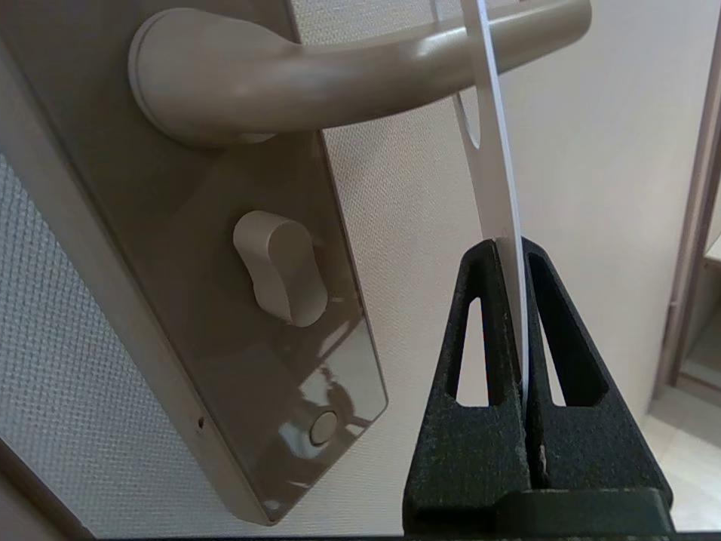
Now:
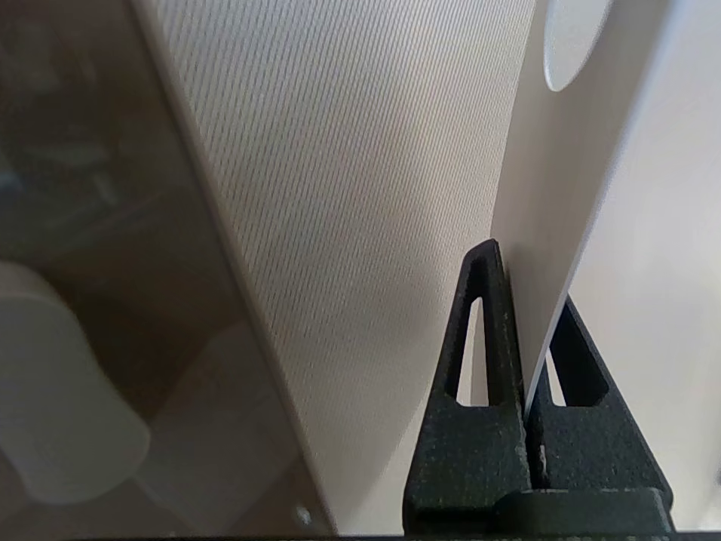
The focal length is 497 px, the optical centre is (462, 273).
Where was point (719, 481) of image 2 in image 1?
[647, 412]
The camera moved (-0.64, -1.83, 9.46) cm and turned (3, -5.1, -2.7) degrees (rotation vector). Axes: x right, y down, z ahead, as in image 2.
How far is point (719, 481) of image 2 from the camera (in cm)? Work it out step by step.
Match in image 1: (647, 412)
Lens distortion: small
Corrected for the turn = (647, 412) rotated by (-3, 5.1, 2.7) degrees = (695, 457)
Parallax in x = 695 - 719 = -24 px
Pixels from centre = 695 - 462 = 233 px
Depth = (focal length × move right - pixels from centre × move ahead) / parallax = (497 × (-0.64) - 233 × 9.46) / (-24) = (-318.08 - 2204.18) / (-24) = -2522.26 / (-24) = 105.1 cm
